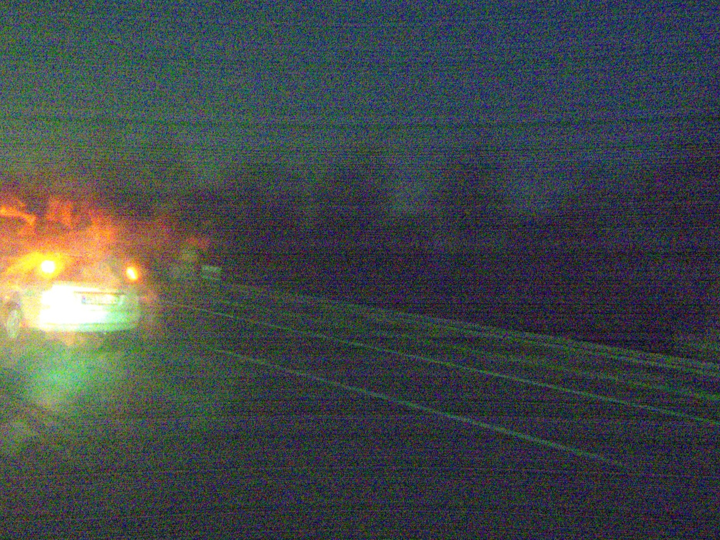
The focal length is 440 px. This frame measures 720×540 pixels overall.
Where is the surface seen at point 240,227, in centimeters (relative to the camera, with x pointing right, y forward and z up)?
(-731, 2738, 251)

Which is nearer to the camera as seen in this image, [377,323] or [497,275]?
[377,323]

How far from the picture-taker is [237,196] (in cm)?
2713

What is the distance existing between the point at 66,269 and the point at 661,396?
10930mm

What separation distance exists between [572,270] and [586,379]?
33.3 feet

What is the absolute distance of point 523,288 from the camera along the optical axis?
18.1 metres

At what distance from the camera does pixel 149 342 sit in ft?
20.3

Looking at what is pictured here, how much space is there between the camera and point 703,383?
39.4 feet

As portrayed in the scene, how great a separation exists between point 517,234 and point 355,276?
29.3 ft

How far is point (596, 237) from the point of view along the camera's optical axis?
19.2m

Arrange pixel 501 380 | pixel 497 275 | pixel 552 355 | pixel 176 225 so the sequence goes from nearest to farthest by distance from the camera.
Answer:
pixel 501 380, pixel 552 355, pixel 497 275, pixel 176 225

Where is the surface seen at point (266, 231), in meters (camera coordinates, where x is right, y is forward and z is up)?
(-5.92, 28.37, 2.35)

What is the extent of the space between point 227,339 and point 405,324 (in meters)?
8.38

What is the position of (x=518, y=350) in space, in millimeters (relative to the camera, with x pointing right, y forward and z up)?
(4871, 13465, -2368)

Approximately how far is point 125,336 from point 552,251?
17.3 m

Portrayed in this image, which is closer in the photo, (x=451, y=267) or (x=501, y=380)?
(x=501, y=380)

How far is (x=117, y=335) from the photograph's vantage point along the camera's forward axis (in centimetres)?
582

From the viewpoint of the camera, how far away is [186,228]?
3016cm

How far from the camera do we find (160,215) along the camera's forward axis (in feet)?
108

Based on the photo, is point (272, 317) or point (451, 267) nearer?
point (272, 317)

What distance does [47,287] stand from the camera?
5.91 m

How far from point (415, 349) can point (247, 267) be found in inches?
722

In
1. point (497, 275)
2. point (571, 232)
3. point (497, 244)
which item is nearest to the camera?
point (571, 232)
